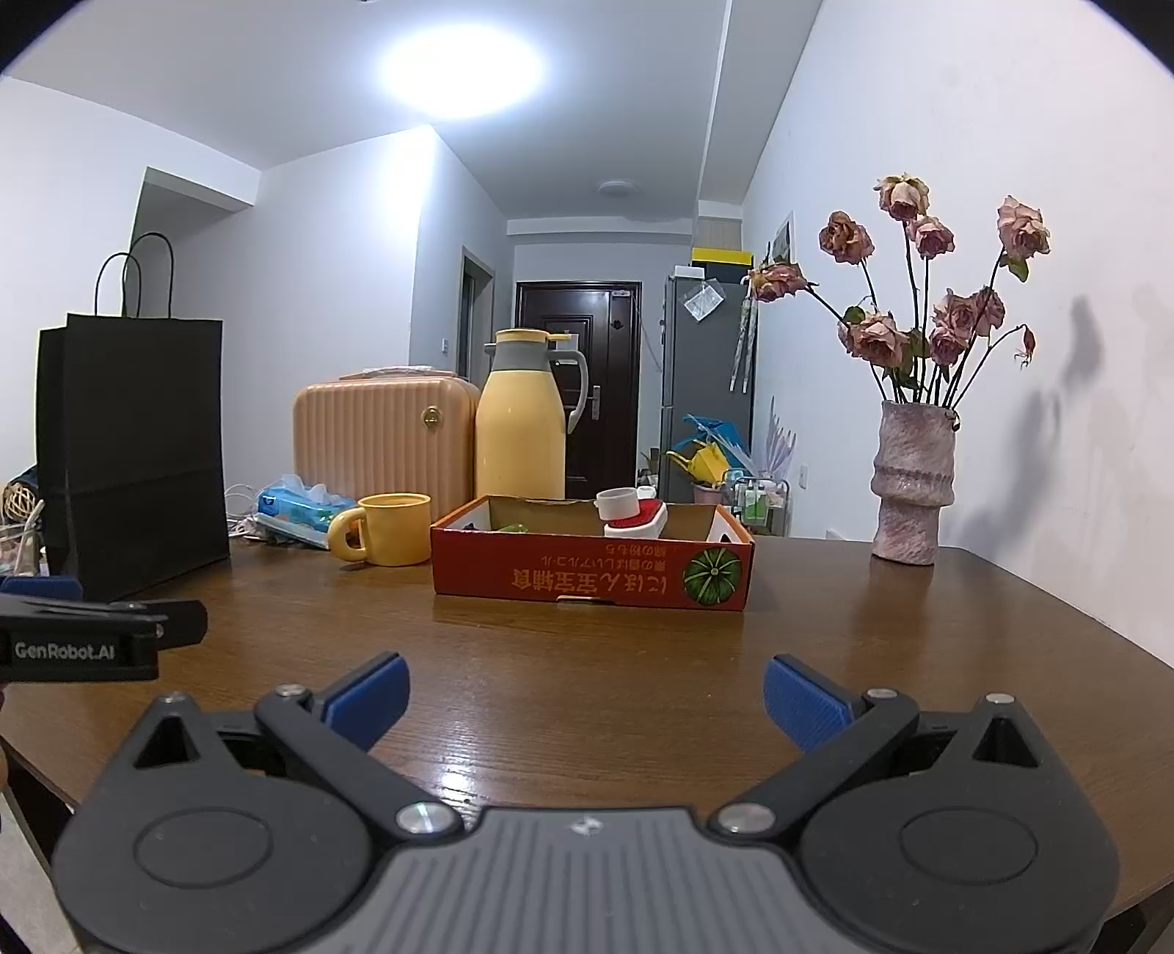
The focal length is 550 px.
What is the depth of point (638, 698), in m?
0.37
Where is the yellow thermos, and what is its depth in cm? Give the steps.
Pixel: (522, 419)
Edge pixels: (512, 496), (546, 332)
Span in pixels = sqrt((546 - 512)^2 + (496 - 332)^2) = 167 px
Physical span: about 25.1 cm
Depth = focal length * physical span / span in pixels = 550 * 25.1 / 167 = 82.7 cm
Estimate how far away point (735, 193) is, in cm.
324.1
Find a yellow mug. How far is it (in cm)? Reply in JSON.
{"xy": [386, 528], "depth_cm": 63.6}
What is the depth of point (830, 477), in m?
1.74
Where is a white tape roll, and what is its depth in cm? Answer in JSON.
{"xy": [618, 501], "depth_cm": 57.3}
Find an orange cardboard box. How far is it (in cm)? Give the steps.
Pixel: (587, 580)
Edge pixels: (431, 544), (752, 561)
Span in pixels = sqrt((752 - 431)^2 + (561 - 544)^2) = 321 px
Physical span: about 32.3 cm
Depth = focal length * physical span / span in pixels = 550 * 32.3 / 321 = 55.3 cm
